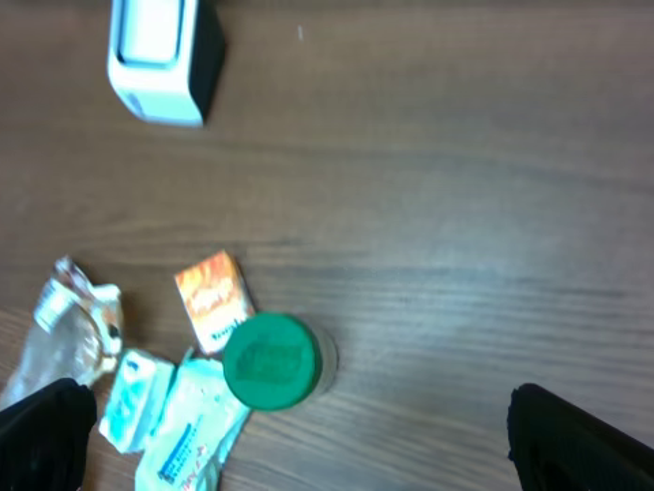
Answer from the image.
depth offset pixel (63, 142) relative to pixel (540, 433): 15.8 in
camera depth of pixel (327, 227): 15.6 in
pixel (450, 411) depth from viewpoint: 13.5 in
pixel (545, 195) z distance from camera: 14.4 in
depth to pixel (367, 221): 15.4 in
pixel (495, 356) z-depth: 13.6 in
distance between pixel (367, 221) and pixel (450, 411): 6.6 in
